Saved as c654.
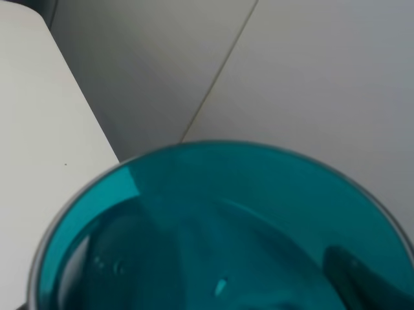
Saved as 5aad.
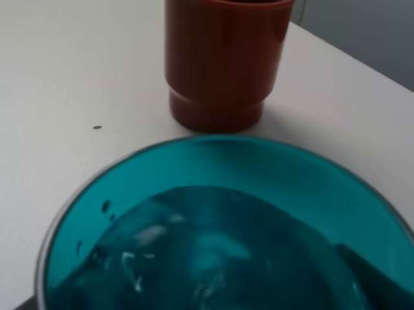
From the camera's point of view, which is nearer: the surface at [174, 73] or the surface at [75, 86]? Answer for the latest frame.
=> The surface at [174, 73] sits closer.
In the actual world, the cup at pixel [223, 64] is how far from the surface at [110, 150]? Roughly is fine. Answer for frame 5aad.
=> roughly 0.09 m
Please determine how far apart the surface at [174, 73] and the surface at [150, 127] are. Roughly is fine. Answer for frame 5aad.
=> Best guess: 0.04 m.
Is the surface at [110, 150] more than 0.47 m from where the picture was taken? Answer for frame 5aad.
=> No
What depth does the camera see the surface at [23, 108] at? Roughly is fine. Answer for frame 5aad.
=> The surface at [23, 108] sits about 0.26 m away.
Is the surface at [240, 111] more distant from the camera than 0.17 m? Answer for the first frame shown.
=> Yes
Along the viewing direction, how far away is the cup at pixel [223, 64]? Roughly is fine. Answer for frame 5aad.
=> Maybe 0.24 m.
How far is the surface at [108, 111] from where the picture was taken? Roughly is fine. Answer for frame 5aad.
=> Around 0.27 m.
